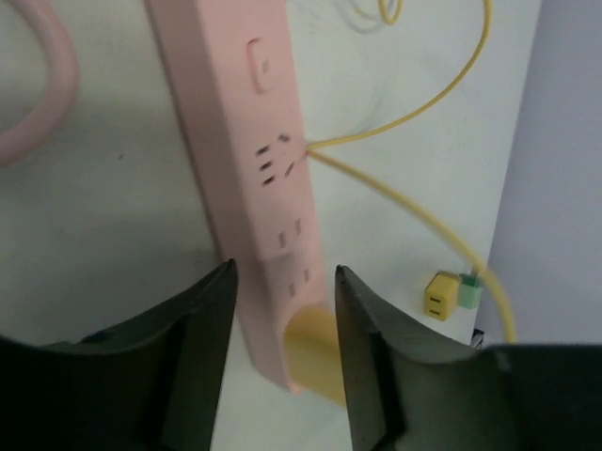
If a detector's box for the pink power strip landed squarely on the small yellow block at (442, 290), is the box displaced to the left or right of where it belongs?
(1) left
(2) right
(2) right
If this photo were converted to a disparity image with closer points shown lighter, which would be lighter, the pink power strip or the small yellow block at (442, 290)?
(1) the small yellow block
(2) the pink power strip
(2) the pink power strip
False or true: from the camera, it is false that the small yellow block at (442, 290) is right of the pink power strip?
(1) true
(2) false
(2) false
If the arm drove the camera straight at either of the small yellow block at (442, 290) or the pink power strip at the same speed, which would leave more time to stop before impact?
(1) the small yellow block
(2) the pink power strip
(1) the small yellow block
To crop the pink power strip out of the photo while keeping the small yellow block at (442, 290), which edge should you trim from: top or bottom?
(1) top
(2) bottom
(1) top
